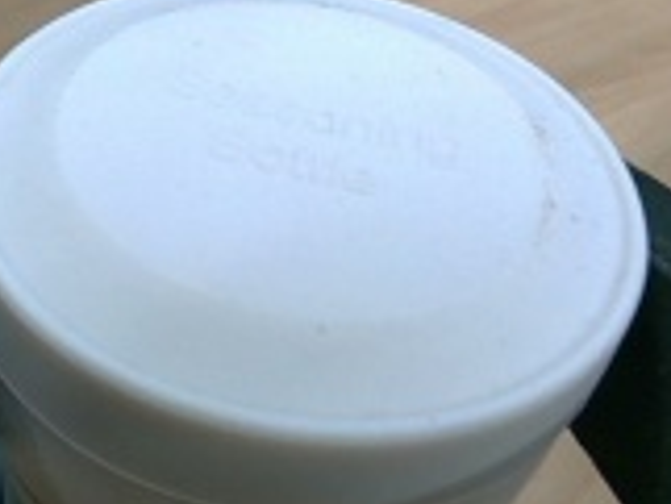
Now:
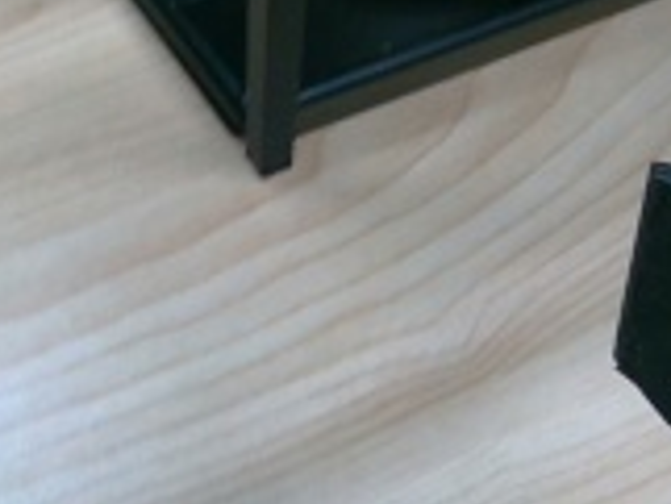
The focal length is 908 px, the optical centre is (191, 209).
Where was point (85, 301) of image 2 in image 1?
out of view
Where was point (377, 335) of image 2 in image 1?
out of view
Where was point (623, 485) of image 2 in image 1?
out of view
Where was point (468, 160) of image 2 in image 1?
out of view
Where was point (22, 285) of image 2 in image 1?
out of view
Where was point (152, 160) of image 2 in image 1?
out of view
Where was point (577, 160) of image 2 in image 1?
out of view
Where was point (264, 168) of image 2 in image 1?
out of view
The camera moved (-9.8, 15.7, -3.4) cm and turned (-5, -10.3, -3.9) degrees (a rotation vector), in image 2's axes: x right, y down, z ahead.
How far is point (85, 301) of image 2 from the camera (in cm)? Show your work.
In image 1: out of view, so can't triangulate
Estimated depth ≈ 22.1 cm
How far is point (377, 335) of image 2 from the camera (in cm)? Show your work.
In image 1: out of view, so can't triangulate
Estimated depth ≈ 21.4 cm
